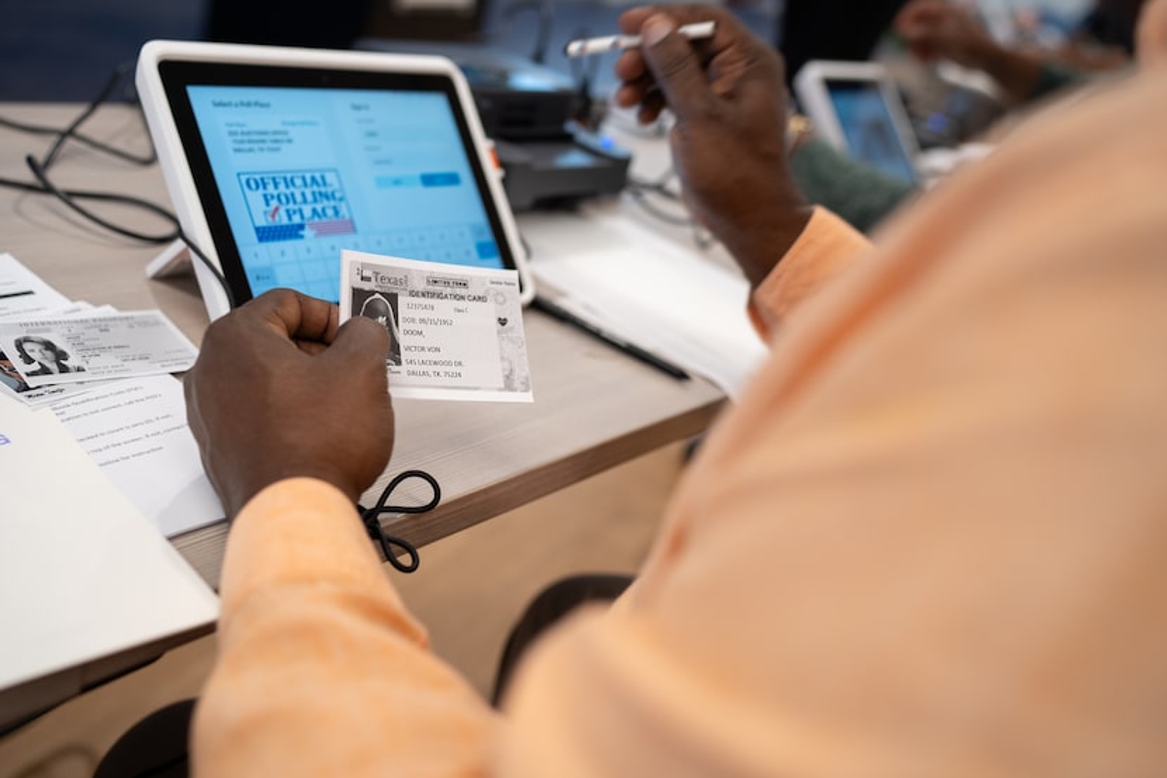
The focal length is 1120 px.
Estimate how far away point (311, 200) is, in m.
0.67
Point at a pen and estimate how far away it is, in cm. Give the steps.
Pixel: (609, 338)
Opposite edges: (533, 300), (688, 379)
Span in pixels = sqrt((688 - 533)**2 + (379 - 300)**2) = 174 px
Real span ~ 11.6 cm
Distance from the camera = focal length * real span / span in pixels = 1120 * 11.6 / 174 = 74.7 cm
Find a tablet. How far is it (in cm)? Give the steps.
Pixel: (322, 165)
Opposite edges: (148, 125), (508, 204)
Span in pixels = sqrt((508 - 148)**2 + (204 - 125)**2) = 369 px
Real span ~ 22.1 cm
Distance from the camera = focal length * real span / span in pixels = 1120 * 22.1 / 369 = 67.1 cm
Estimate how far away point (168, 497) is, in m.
0.53
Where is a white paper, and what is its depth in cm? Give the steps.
Pixel: (653, 296)
Opposite edges: (523, 225), (765, 358)
Span in pixels = sqrt((765 - 523)**2 + (358 - 225)**2) = 276 px
Real span ~ 20.9 cm
Distance from the camera = focal length * real span / span in pixels = 1120 * 20.9 / 276 = 84.8 cm
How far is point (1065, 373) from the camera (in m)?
0.33
